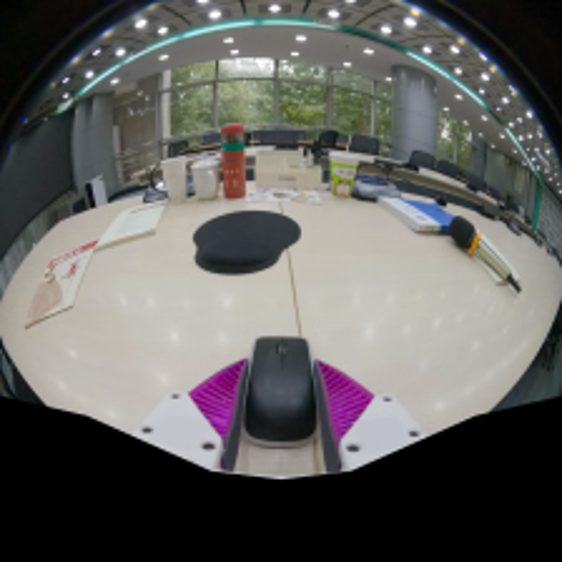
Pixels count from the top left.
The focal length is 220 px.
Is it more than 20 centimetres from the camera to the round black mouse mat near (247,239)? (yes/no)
Yes.
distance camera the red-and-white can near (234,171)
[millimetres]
540 millimetres.
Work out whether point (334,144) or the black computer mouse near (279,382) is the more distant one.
Point (334,144).
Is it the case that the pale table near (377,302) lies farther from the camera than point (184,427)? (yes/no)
Yes.
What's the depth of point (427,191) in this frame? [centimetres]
221.3 centimetres.
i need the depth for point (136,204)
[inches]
25.3 inches.
